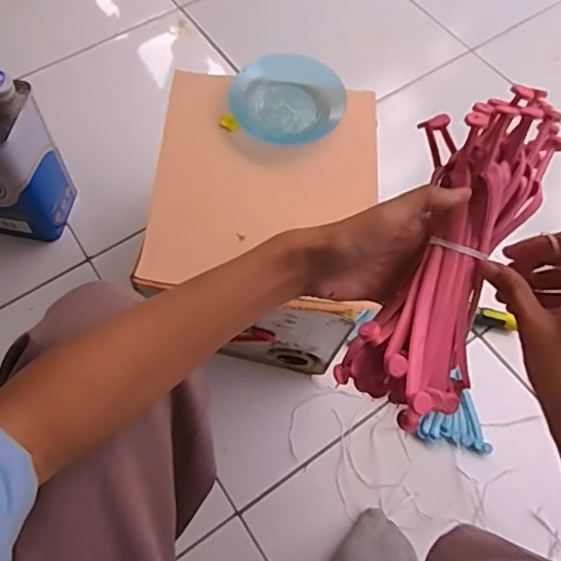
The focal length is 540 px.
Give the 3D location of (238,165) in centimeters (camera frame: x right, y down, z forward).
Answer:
(-4.9, -13.0, 59.4)

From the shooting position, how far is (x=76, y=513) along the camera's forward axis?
360 mm

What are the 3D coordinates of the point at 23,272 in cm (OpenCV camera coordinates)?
(-38.3, -1.2, 76.3)

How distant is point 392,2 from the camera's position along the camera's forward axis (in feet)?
3.612

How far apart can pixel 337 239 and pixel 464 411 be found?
1.541 feet

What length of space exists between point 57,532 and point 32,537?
0.61 inches

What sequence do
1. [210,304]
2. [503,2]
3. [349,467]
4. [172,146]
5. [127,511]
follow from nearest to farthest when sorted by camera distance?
[210,304], [127,511], [172,146], [349,467], [503,2]

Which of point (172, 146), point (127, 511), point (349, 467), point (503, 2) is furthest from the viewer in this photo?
point (503, 2)

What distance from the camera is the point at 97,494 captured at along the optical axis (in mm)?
364

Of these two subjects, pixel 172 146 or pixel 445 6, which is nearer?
pixel 172 146

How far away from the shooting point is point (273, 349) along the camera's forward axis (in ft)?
2.305

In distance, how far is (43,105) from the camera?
0.863m

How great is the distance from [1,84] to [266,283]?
44.0 centimetres

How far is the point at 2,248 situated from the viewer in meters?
0.782

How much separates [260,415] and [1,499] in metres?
0.484

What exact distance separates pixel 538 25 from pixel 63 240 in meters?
0.940

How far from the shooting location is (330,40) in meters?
1.048

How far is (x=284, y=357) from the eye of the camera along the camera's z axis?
712 millimetres

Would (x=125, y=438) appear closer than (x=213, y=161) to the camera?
Yes

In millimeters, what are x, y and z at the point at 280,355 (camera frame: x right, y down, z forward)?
(-5, 91, 707)

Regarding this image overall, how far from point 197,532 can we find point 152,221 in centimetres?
37.1

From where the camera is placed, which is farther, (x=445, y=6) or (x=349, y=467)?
(x=445, y=6)

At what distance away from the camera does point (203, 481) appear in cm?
45.8
